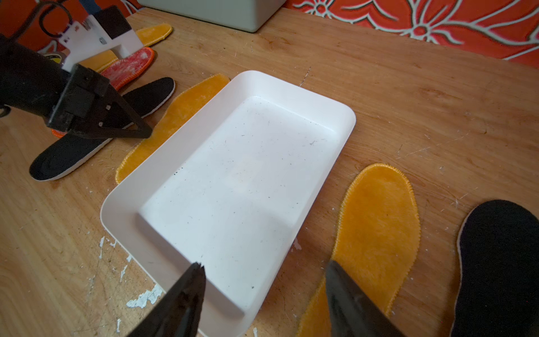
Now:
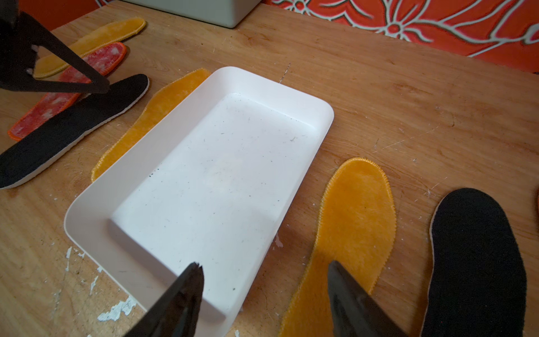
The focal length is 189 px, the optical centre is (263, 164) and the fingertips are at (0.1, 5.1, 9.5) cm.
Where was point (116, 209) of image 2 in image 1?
[144, 204]
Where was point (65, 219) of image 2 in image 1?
[101, 211]
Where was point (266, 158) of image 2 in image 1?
[285, 161]
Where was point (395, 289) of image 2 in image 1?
[418, 301]
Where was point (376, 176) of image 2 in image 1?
[399, 183]
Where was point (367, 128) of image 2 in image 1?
[390, 133]
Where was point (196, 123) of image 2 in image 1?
[217, 125]
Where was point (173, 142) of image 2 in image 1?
[195, 143]
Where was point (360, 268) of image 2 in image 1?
[380, 276]
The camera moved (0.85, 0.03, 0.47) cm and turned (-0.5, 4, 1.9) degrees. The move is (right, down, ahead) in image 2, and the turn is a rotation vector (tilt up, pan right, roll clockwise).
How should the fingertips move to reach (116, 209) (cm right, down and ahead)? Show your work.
In image 1: (144, 204)
Lens distortion: small
Corrected for the turn = (144, 204) rotated by (0.5, -4, -1.9) degrees = (126, 208)
Parallax in x = 126 - 116 = 10 px
Pixels from centre = 126 - 263 = -137 px
Depth = (focal length * move right - pixels from centre * move ahead) / parallax = (189 * 0.85 - (-137) * 0.47) / 10 = (160.65 - (-64.39)) / 10 = 225.04 / 10 = 22.5 cm
Right of the camera ≈ -17.5 cm
Down from the camera ≈ 5.1 cm
Offset = (right, down, depth) - fingertips = (-17.5, 5.1, 22.5) - (0.1, 5.1, 9.5) = (-17.6, 0.0, 13.0) cm
Between the fingers? no
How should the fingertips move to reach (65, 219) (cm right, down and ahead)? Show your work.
In image 1: (101, 211)
Lens distortion: small
Corrected for the turn = (101, 211) rotated by (0.5, -4, -1.9) degrees = (79, 218)
Parallax in x = 79 - 65 = 14 px
Pixels from centre = 79 - 263 = -184 px
Depth = (focal length * move right - pixels from centre * move ahead) / parallax = (189 * 0.85 - (-184) * 0.47) / 14 = (160.65 - (-86.48)) / 14 = 247.13 / 14 = 17.7 cm
Right of the camera ≈ -18.6 cm
Down from the camera ≈ 4.9 cm
Offset = (right, down, depth) - fingertips = (-18.6, 4.9, 17.7) - (0.1, 5.1, 9.5) = (-18.7, -0.2, 8.2) cm
Between the fingers? no
